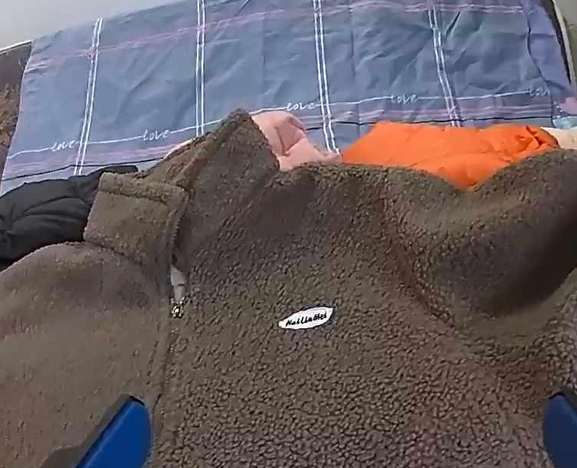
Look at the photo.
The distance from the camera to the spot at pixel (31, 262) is 0.434 m.
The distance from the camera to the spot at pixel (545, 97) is 1.068 m.
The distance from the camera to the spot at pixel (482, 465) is 0.200 m.
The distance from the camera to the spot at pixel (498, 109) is 1.081 m.
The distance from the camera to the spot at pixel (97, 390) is 0.311 m.
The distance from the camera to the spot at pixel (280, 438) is 0.250 m.
